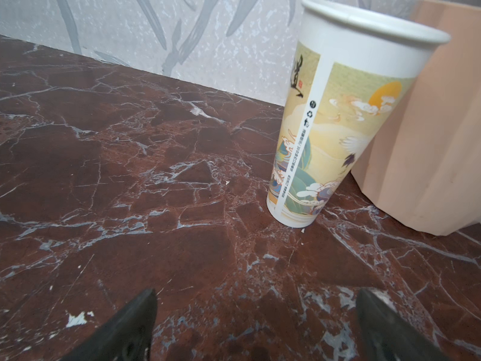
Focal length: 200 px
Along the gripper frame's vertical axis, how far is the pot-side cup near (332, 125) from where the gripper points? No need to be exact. Up: 0.06 metres.
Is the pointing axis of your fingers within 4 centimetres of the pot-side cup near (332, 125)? No.
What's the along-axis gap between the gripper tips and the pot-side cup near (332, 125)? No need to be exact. 0.07 metres.
